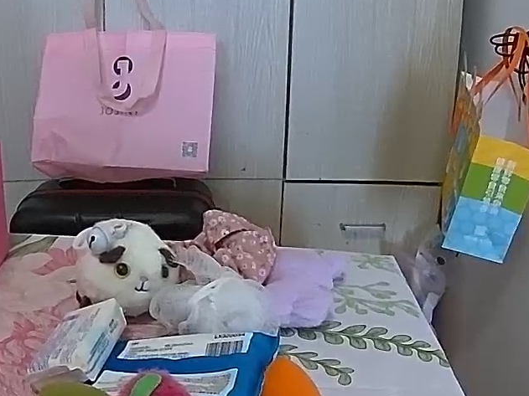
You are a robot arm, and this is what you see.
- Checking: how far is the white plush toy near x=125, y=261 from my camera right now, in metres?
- About 0.441 metres.
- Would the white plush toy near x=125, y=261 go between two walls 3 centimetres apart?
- no
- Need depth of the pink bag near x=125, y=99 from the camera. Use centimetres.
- Roughly 105.0 centimetres from the viewpoint.
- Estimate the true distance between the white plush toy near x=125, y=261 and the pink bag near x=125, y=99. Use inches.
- They're about 26.9 inches apart.
